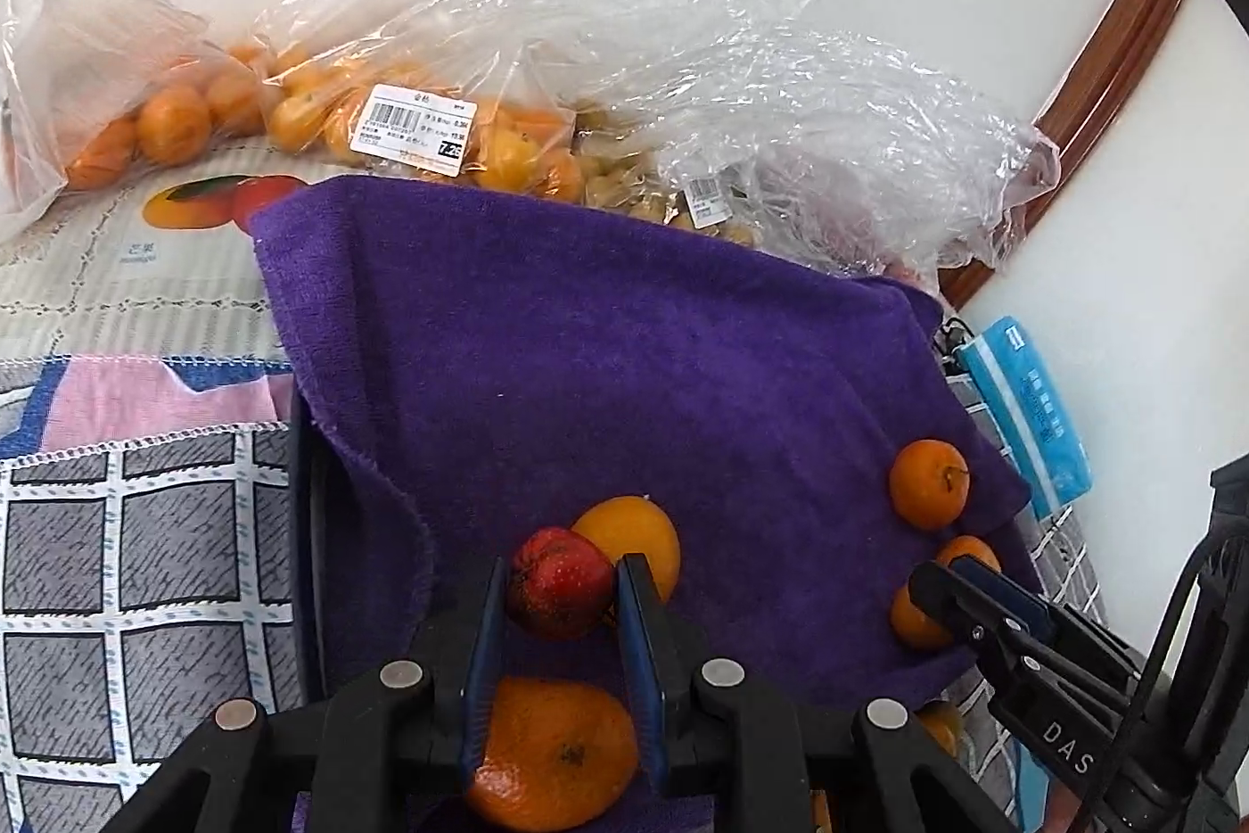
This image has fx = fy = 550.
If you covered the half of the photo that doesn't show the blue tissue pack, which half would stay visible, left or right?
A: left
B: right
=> B
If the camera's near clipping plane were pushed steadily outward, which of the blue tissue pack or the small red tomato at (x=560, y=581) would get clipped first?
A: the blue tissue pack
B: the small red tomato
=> B
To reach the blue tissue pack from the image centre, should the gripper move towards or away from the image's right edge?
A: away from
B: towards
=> B
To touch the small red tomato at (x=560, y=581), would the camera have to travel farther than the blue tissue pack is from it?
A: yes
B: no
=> B
